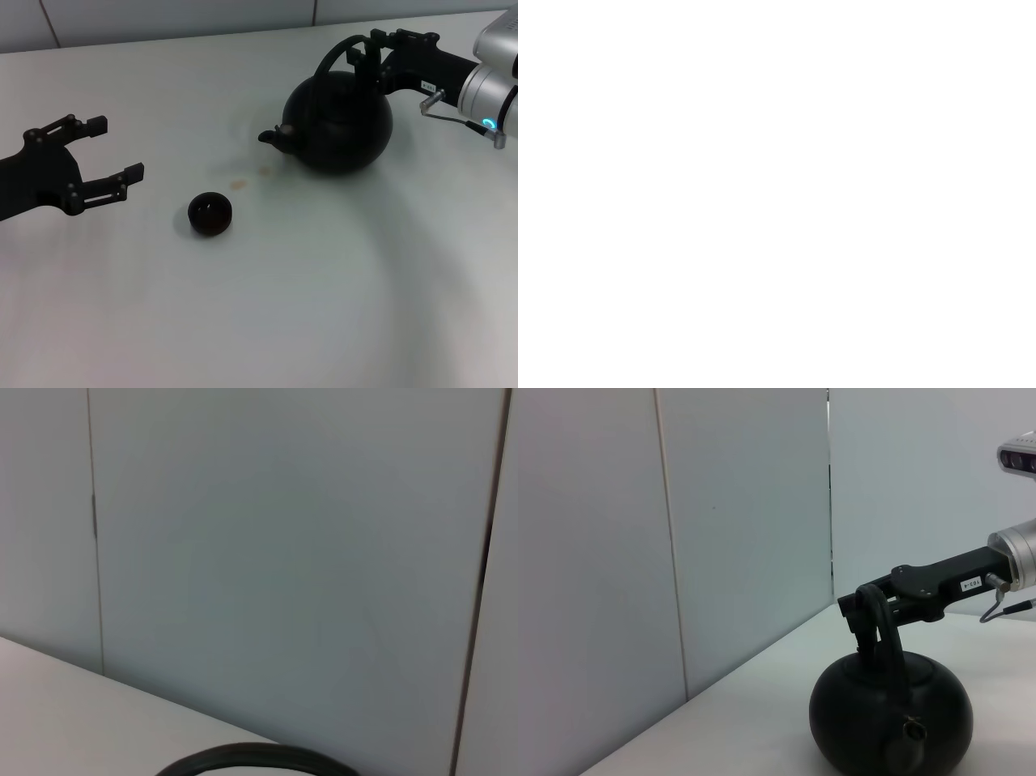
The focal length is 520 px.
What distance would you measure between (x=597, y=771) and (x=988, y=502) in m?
0.631

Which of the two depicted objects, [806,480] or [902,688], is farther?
[806,480]

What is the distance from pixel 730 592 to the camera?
0.650m

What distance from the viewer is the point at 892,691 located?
393mm

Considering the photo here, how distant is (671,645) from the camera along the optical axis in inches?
22.17

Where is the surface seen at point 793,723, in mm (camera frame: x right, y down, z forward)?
(17, 144, 527)

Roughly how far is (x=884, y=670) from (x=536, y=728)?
0.288 m

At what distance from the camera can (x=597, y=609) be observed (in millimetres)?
472

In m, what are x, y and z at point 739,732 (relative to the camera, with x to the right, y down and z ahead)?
(-0.037, 0.150, 0.517)

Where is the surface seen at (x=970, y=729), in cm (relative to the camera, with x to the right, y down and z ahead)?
(15.1, 11.6, 40.9)

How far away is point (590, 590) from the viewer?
464 mm

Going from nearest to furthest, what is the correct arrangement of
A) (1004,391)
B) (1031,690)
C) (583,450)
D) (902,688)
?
(902,688), (583,450), (1031,690), (1004,391)

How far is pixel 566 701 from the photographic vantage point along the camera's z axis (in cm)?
45.3

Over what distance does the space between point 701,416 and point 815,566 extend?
35.4 centimetres

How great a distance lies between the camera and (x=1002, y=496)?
2.494 feet

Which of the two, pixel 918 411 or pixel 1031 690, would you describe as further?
pixel 918 411

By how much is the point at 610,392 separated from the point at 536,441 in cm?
9.2

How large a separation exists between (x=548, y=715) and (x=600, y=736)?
0.066 m

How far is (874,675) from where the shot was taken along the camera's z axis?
0.416 meters

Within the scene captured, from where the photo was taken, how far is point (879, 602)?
411 mm

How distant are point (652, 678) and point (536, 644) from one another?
146 millimetres

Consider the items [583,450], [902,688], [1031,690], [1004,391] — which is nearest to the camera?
[902,688]
